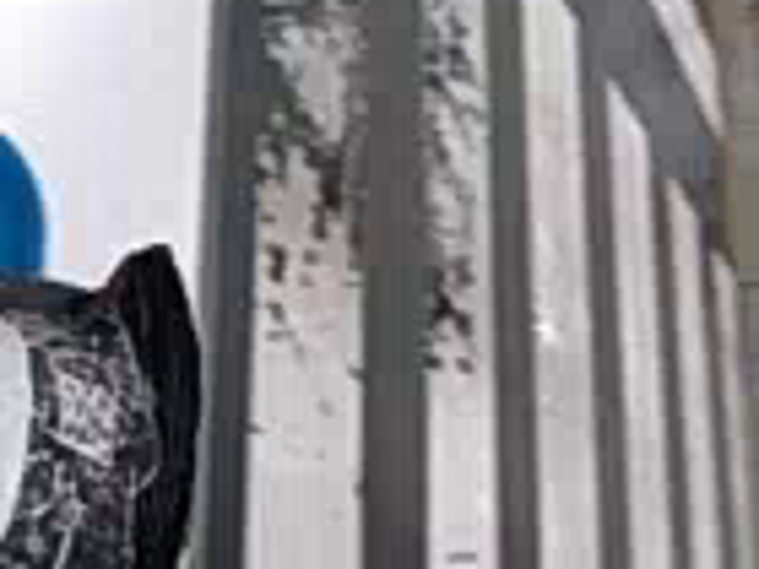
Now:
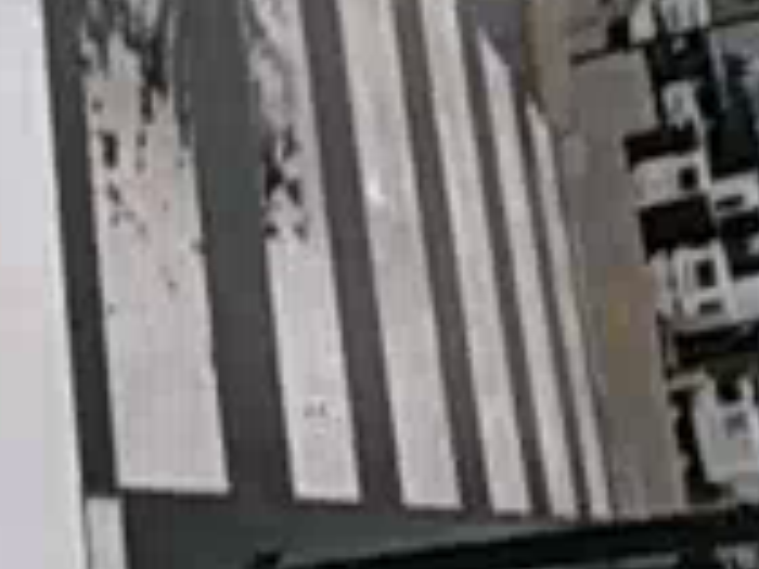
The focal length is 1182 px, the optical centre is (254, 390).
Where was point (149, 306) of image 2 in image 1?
[299, 427]
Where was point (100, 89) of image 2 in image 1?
[273, 201]
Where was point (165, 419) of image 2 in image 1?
[302, 550]
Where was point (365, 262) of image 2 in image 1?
[529, 404]
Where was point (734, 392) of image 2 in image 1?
out of view
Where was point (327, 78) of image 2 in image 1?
[508, 213]
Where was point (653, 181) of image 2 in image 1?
out of view
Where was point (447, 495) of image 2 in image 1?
out of view
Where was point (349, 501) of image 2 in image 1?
out of view
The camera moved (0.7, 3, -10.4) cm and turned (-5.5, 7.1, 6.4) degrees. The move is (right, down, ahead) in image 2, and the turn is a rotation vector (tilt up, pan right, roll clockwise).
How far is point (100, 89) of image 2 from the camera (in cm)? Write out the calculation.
In image 1: (273, 201)
Lens distortion: small
Without the rotation = (273, 201) rotated by (5.5, -7.1, -6.4) degrees = (97, 88)
Parallax in x = 97 − 100 = -3 px, too small to triangulate
Estimated depth ≈ 217.3 cm
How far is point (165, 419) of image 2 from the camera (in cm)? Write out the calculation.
In image 1: (302, 550)
Lens distortion: small
Without the rotation = (302, 550) rotated by (5.5, -7.1, -6.4) degrees = (167, 438)
Parallax in y = 438 − 419 = 19 px
Pixels from centre = 438 − 390 = 48 px
Depth = (focal length × move down − pixels from centre × move ahead) / parallax = (1182 × 3 − 48 × (-10.4)) / 19 = (3546 − (-499.2)) / 19 = 4045.2 / 19 = 212.9 cm
